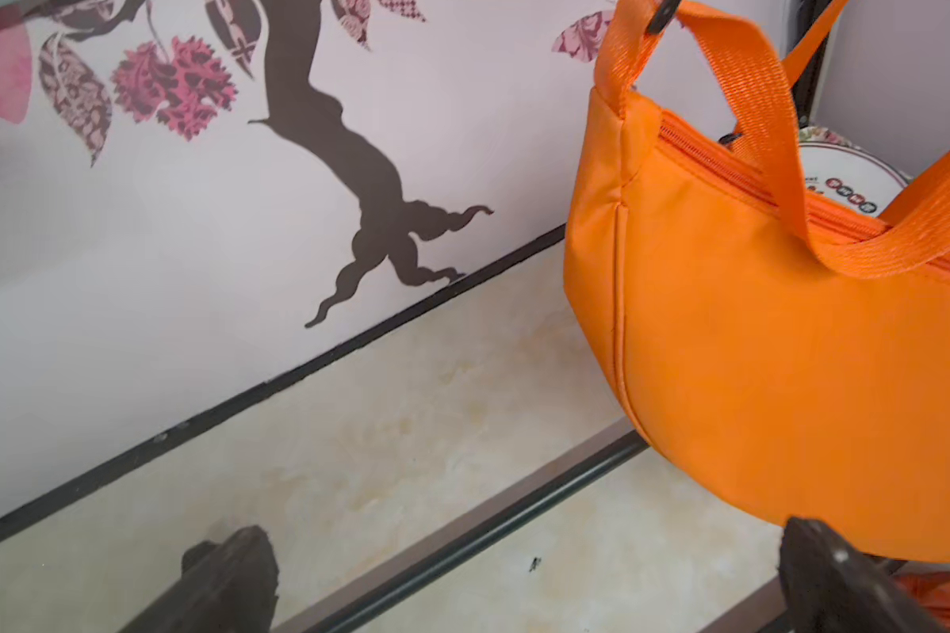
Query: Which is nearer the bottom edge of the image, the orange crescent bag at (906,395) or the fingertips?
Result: the fingertips
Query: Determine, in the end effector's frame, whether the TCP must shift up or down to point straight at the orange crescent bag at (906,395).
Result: down
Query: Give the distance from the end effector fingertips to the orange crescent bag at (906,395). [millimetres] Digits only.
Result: 252
